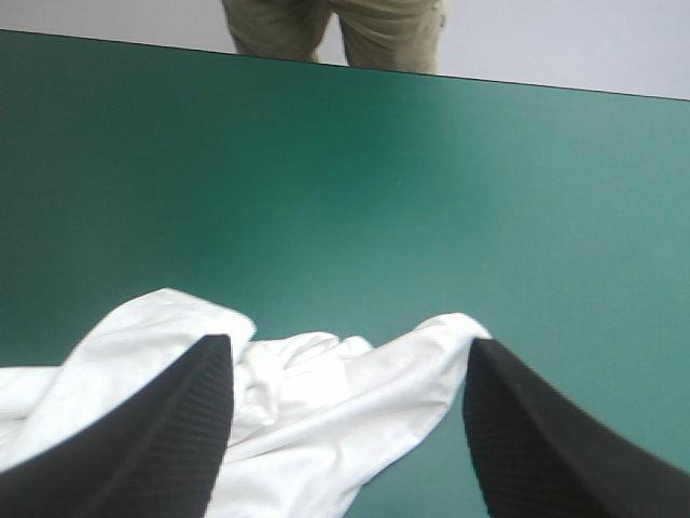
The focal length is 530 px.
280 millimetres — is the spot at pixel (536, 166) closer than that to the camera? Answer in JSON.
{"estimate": false}
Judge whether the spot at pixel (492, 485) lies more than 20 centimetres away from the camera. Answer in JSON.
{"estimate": false}
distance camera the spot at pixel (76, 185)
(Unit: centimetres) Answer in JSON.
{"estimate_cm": 51.1}
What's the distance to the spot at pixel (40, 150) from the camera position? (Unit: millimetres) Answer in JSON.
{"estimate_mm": 532}
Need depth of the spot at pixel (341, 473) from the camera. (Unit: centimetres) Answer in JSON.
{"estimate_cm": 37.9}
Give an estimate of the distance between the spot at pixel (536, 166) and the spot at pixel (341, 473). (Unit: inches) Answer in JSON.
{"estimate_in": 12.7}
